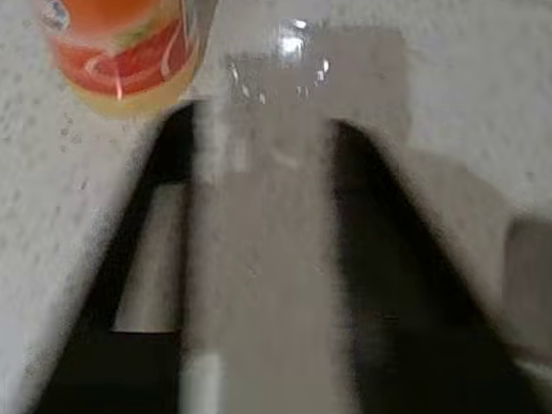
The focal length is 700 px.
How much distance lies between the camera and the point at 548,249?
0.768 feet

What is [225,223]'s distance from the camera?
222 millimetres

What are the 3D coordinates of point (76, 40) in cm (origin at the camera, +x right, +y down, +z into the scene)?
(-5.6, -4.6, 18.5)

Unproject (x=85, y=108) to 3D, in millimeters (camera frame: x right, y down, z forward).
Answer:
(-65, -33, 227)

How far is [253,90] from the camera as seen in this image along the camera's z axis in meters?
0.240

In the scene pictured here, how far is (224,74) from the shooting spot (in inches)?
9.46

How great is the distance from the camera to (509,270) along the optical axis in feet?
0.754

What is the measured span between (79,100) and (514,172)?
0.148 m

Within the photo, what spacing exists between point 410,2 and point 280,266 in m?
0.113

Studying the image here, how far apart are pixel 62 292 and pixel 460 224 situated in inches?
5.03

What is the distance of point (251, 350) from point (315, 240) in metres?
0.040

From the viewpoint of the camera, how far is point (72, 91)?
22.8 cm

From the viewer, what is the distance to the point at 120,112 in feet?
0.733

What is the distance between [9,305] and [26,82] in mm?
76

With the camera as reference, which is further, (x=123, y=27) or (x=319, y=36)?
(x=319, y=36)

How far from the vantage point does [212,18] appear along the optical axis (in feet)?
0.812

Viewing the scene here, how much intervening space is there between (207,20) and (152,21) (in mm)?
64

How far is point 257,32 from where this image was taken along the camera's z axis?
0.247 m

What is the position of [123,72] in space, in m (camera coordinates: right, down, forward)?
(-0.046, -0.040, 0.201)
